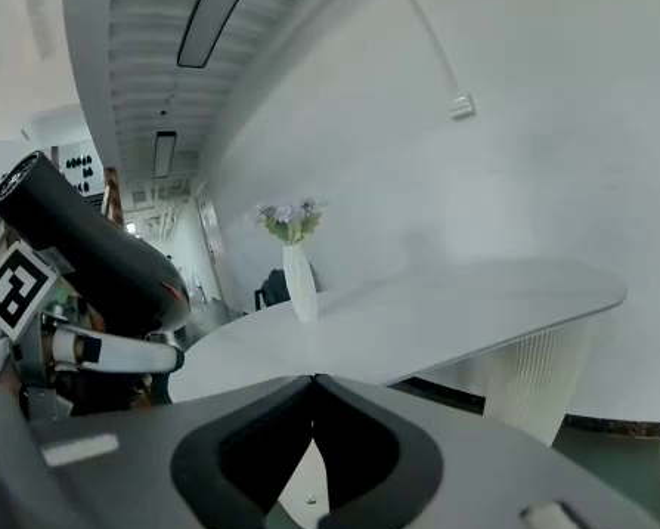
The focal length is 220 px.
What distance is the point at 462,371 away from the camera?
0.927 metres

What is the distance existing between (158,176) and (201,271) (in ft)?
7.638

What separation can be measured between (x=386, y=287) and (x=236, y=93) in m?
2.230

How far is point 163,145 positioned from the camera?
1.850 metres

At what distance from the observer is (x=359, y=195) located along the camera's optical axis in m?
1.133

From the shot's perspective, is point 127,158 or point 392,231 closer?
point 392,231

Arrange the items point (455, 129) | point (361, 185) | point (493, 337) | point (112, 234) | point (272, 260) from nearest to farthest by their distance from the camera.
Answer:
point (112, 234) < point (493, 337) < point (455, 129) < point (361, 185) < point (272, 260)

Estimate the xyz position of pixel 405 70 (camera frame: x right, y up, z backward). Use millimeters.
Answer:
(330, 828, -763)

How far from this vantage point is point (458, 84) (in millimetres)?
651

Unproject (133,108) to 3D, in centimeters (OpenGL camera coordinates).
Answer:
(-185.7, 152.8, -144.2)

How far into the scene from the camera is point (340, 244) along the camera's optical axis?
1325 millimetres

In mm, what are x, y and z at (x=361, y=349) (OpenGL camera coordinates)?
(60, -162, -409)

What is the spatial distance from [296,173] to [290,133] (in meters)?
0.280

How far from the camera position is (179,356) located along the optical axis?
0.556ft

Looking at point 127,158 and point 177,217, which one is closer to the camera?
point 127,158

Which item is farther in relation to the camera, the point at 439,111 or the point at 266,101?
the point at 266,101

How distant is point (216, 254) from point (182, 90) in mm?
2400

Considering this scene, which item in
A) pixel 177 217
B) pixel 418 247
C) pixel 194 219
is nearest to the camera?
pixel 418 247

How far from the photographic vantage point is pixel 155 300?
16.9 centimetres

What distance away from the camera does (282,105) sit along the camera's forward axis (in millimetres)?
1349

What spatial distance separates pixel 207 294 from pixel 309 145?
442.6 cm

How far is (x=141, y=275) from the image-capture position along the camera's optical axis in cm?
15.4

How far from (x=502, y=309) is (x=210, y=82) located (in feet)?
8.545
